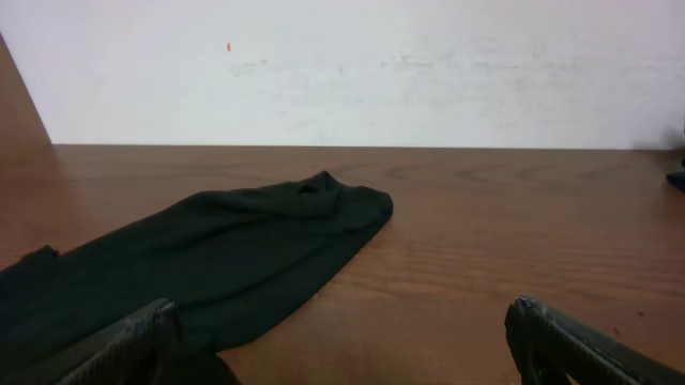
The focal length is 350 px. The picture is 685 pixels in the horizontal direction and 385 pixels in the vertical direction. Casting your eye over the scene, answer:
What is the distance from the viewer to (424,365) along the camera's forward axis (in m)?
0.263

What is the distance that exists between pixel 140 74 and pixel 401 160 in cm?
45.9

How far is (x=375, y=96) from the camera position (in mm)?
588

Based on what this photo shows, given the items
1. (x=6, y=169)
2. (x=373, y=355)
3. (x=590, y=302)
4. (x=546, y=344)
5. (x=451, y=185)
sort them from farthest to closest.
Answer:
(x=6, y=169), (x=451, y=185), (x=590, y=302), (x=373, y=355), (x=546, y=344)

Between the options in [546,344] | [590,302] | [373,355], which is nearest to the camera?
[546,344]

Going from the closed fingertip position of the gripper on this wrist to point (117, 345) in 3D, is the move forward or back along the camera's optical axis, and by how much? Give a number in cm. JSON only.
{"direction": "back", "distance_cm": 2.6}

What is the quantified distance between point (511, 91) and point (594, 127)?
0.173m

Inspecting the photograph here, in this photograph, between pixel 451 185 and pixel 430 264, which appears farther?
pixel 451 185

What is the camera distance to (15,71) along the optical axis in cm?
57.1

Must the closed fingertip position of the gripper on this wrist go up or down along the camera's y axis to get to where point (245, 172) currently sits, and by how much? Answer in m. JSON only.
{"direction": "up", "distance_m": 0.065}

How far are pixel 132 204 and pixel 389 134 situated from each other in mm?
413

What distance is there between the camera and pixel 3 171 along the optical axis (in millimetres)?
535

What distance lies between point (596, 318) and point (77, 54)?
2.571ft

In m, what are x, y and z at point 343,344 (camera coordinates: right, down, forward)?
(-0.002, 0.122, 0.278)

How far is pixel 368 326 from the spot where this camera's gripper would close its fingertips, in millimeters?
214

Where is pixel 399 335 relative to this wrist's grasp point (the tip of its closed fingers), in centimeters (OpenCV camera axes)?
(4.6, 8.3, 19.0)

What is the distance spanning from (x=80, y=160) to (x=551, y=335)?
0.700 m

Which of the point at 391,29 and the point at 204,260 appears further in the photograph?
the point at 391,29

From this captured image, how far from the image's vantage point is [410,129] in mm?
616

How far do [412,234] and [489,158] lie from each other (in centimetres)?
26.8

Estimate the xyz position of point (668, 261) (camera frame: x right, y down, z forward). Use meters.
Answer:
(0.344, 0.073, 0.367)

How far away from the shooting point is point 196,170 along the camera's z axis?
0.543m

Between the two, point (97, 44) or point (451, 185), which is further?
point (97, 44)

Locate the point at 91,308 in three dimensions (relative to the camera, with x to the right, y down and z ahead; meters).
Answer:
(-0.214, 0.098, 0.290)

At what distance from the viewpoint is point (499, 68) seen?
1.841ft

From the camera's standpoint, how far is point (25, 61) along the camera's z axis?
0.569m

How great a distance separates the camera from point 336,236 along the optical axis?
0.385 m
